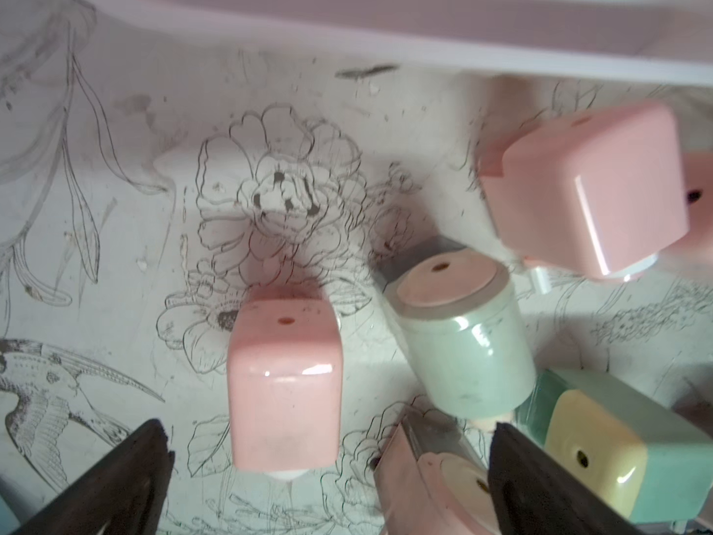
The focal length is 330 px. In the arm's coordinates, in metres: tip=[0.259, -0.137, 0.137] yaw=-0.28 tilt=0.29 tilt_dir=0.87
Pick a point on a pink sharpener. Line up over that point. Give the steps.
Pink sharpener: pixel (285, 388)
Spot straight below the gripper: (315, 346)
Error right in the image ≈ -0.014 m
Error up in the image ≈ -0.017 m
Image right, in the arm's axes = (cos(yaw), sin(yaw)) = (cos(-0.28), sin(-0.28)) = (0.961, -0.276)
Image up, in the arm's axes = (-sin(yaw), cos(yaw)) = (0.276, 0.961)
Move = error right × image right + error up × image up = -0.014 × (0.961, -0.276) + (-0.017) × (0.276, 0.961) = (-0.018, -0.012) m
New position = tip + move = (0.259, -0.137) + (-0.018, -0.012) = (0.241, -0.149) m
Distance to move = √((-0.018)² + (-0.012)²) = 0.022 m
Lined up already (within 0.02 m)? 0.022 ≥ 0.02, so no
